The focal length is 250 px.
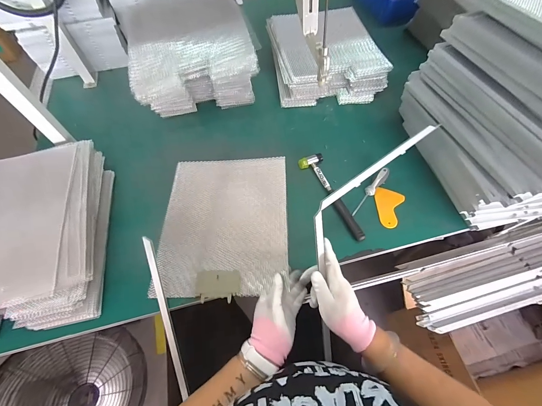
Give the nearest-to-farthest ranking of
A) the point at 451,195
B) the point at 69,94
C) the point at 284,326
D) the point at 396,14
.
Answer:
the point at 284,326 < the point at 451,195 < the point at 69,94 < the point at 396,14

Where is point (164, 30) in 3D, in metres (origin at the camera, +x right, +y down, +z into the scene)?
(-0.256, -0.415, 0.602)

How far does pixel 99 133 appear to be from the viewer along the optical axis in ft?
2.14

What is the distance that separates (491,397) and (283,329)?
971 millimetres

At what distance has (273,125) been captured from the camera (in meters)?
0.74

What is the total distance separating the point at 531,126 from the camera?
383 millimetres

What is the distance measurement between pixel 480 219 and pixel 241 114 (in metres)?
0.69

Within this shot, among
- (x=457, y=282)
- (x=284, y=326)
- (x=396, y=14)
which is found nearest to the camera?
(x=284, y=326)

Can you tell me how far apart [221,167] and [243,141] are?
0.14m

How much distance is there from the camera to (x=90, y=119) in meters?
0.70

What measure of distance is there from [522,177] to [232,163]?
0.56 metres

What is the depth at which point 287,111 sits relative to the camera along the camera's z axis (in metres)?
0.75

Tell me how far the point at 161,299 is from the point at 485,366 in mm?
1060

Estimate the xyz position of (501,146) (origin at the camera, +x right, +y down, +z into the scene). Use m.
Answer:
(0.397, -0.098, 0.432)

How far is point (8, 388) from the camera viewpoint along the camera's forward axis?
0.68 meters

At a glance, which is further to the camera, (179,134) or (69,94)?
(69,94)

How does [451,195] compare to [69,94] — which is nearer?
[451,195]

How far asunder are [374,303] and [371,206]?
67.7 centimetres

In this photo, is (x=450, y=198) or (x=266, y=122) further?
(x=266, y=122)

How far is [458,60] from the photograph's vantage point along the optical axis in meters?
0.46

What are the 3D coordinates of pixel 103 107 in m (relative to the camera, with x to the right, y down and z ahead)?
(-0.498, -0.285, 0.748)

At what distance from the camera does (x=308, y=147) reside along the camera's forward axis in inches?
27.26

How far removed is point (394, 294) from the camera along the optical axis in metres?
1.02
